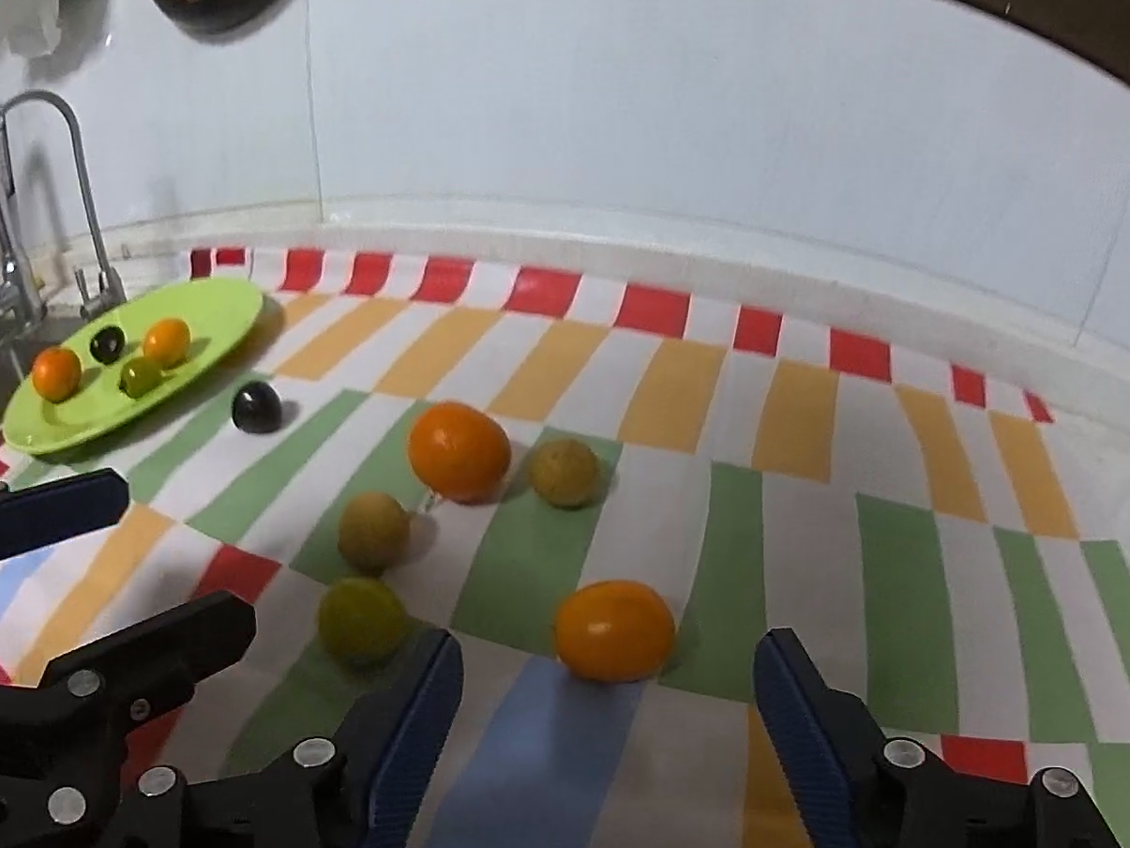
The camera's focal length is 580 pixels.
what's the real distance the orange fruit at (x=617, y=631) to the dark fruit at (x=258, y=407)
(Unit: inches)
8 inches
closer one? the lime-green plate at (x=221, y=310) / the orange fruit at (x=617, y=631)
the orange fruit
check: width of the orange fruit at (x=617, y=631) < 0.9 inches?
no
